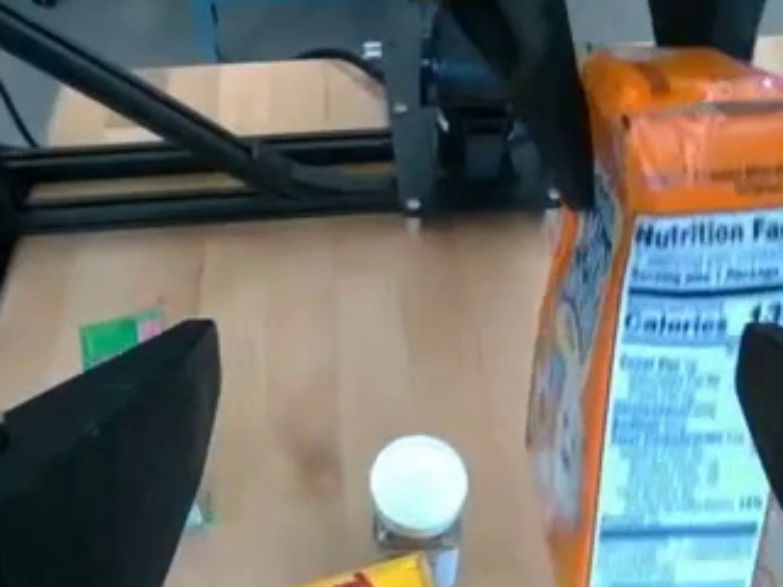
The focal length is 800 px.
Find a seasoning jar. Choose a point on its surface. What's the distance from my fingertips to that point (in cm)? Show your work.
Where the fingertips would meet: at (489, 358), depth ~ 10.9 cm
Seasoning jar: at (419, 480), depth ~ 36.5 cm
Ahead = object depth - fingertip depth = 36.5 - 10.9 = 25.6 cm
Right of the fingertips ~ -0.7 cm
Down from the fingertips ~ 10.0 cm
Distance = sqrt(ahead**2 + right**2 + down**2) = sqrt(25.6**2 + (-0.7)**2 + 10.0**2) = 27.5 cm
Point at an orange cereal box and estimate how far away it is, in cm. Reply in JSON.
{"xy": [691, 260], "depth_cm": 14.6}
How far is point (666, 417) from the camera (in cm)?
15.8
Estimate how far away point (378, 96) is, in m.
0.705
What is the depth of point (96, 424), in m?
0.074
